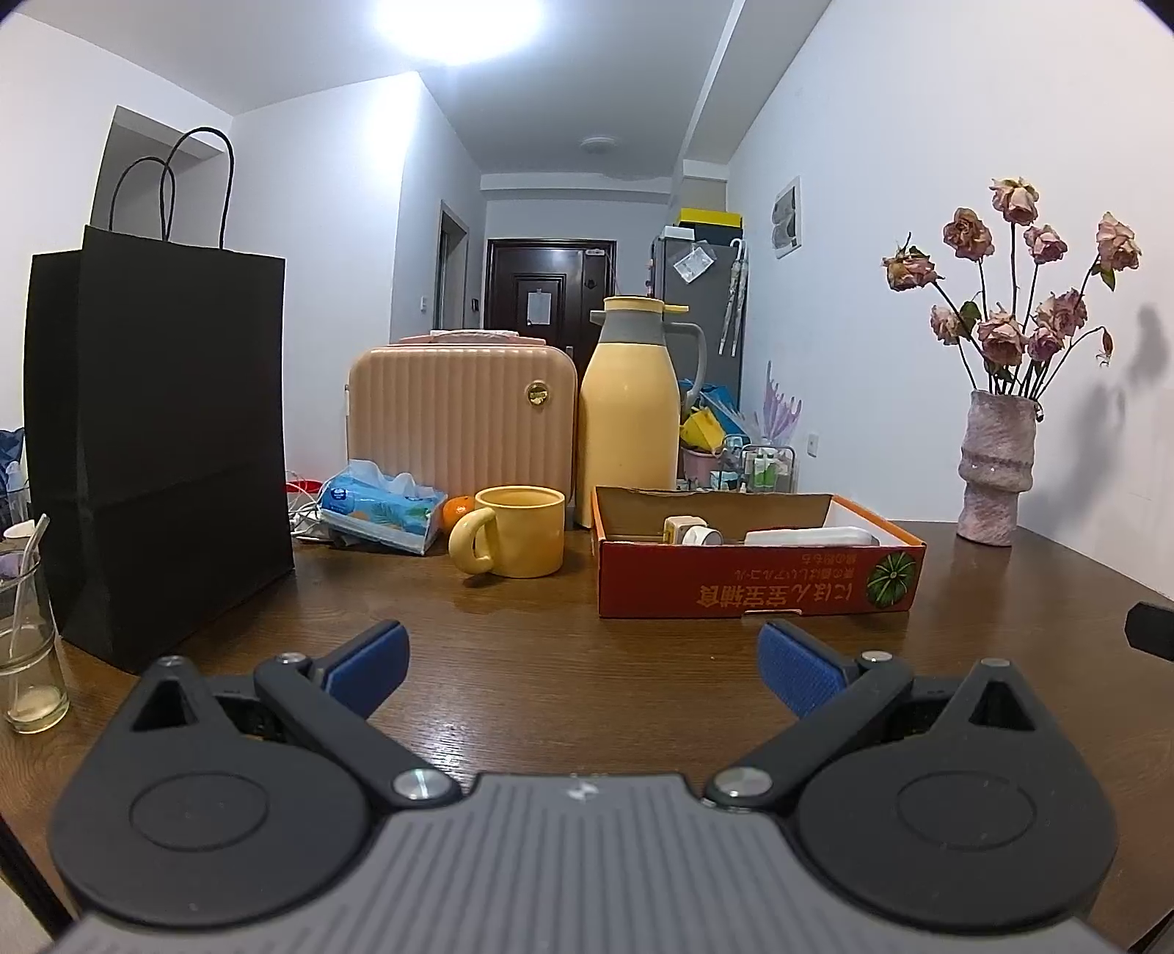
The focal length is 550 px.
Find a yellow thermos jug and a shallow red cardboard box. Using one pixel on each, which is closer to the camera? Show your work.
Yellow thermos jug: at (629, 395), depth ≈ 68.7 cm
Shallow red cardboard box: at (646, 577), depth ≈ 45.9 cm
Comparison: 45.9 < 68.7
Closer to the camera: shallow red cardboard box
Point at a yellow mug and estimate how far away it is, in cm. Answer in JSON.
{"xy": [511, 534], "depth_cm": 54.1}
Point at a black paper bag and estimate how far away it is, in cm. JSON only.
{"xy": [152, 346], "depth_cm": 30.6}
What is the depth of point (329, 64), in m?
2.116
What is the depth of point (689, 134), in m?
3.086
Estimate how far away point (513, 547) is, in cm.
54.4
